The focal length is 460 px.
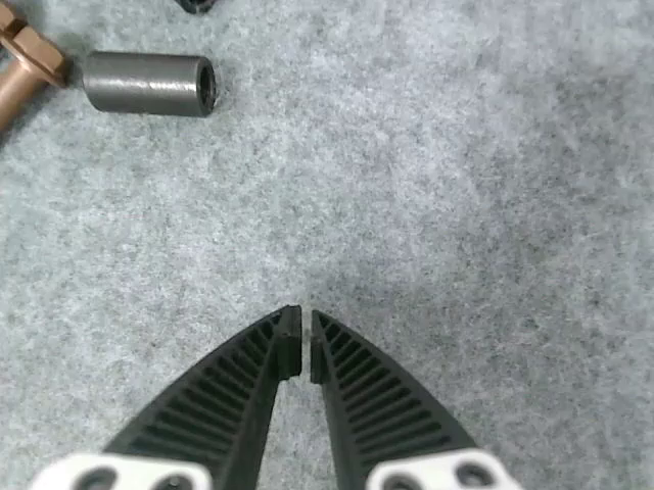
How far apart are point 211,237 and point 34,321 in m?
0.059

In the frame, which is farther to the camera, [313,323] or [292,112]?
[292,112]

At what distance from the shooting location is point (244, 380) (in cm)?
10.3

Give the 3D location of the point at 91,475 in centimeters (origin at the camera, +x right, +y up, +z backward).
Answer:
(-3.8, -3.5, -7.1)

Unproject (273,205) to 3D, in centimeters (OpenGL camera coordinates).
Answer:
(-2.0, 1.2, -14.4)

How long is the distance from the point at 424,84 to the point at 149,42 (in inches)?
3.55

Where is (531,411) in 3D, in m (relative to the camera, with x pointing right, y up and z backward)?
(0.057, -0.048, -0.135)

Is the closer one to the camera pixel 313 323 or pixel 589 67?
pixel 313 323

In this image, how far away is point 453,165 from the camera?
0.471 ft

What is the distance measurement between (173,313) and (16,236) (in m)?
0.056

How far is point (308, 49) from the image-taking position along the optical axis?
0.149m

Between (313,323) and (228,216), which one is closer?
(313,323)

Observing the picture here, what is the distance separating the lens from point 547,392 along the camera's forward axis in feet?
0.443

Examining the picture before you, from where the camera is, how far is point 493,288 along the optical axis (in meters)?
0.139

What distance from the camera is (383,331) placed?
0.138 m

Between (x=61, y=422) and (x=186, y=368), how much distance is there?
40mm

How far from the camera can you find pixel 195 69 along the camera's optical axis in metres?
0.133

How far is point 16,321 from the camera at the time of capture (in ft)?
0.464

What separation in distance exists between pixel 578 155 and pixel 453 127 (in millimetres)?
39

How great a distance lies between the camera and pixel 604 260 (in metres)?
0.139

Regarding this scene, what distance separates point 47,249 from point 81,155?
0.102 ft
